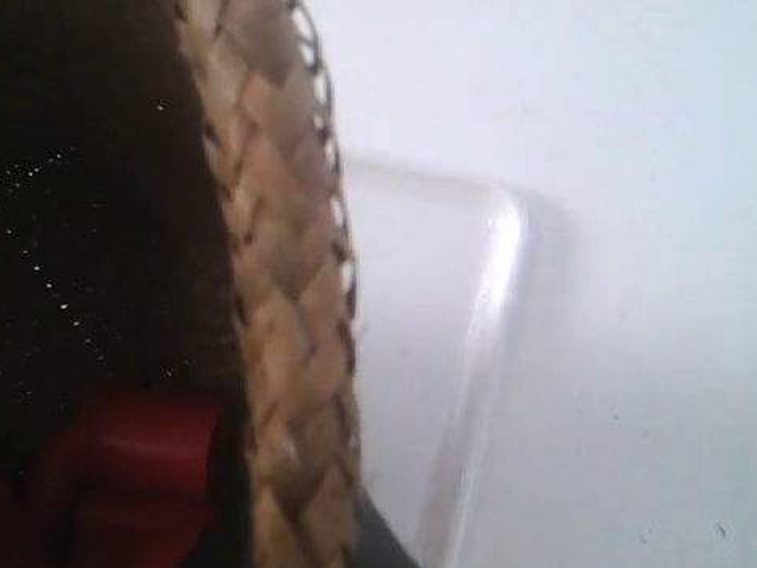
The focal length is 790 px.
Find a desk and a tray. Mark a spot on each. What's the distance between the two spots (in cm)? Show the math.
Desk: at (672, 236), depth: about 40.2 cm
Tray: at (480, 316), depth: about 39.2 cm
Gap across the image: about 10.7 cm
Depth gap = 40.2 - 39.2 = 1.0 cm
Straight-line distance = sqrt(gap across the image^2 + depth gap^2) = sqrt(10.7^2 + 1.0^2) = 10.7 cm
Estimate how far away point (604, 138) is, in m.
0.43
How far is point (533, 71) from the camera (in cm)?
44.7
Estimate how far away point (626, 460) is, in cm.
36.2
